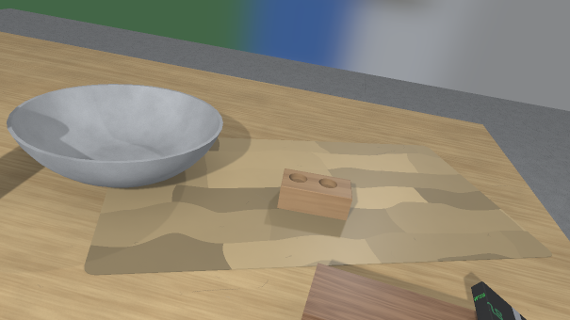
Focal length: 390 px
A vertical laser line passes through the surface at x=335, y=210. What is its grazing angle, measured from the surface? ~0°
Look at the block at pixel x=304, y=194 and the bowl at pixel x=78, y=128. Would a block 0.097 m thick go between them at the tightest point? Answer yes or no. no
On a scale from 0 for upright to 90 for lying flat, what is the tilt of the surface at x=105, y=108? ~37°
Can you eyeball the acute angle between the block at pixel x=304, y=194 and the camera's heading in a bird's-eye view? ~89°
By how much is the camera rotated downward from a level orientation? ~27°
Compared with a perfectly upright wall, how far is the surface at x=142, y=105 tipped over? ~34°
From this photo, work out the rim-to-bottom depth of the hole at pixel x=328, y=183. ~0.006 m
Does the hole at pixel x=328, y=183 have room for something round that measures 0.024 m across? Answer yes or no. no
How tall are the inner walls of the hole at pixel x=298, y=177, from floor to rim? ~0.006 m
